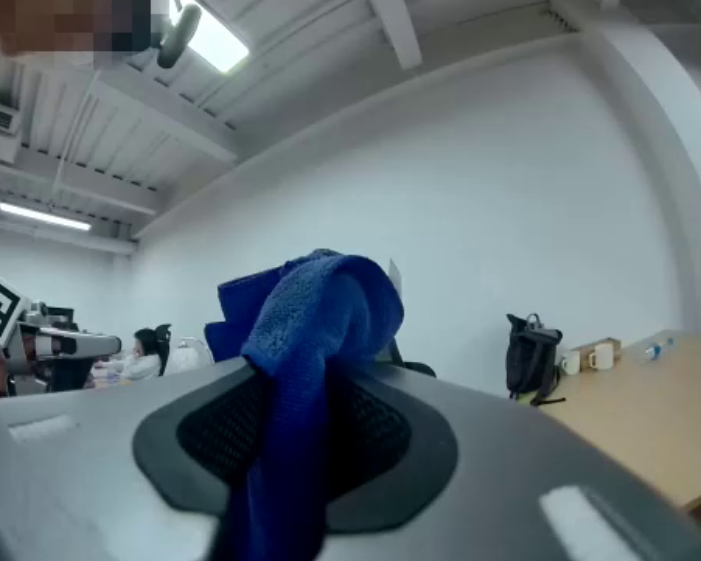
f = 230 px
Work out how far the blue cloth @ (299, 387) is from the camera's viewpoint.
about 96 millimetres

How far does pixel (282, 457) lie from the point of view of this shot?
about 96 millimetres

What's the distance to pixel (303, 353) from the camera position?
about 98 millimetres

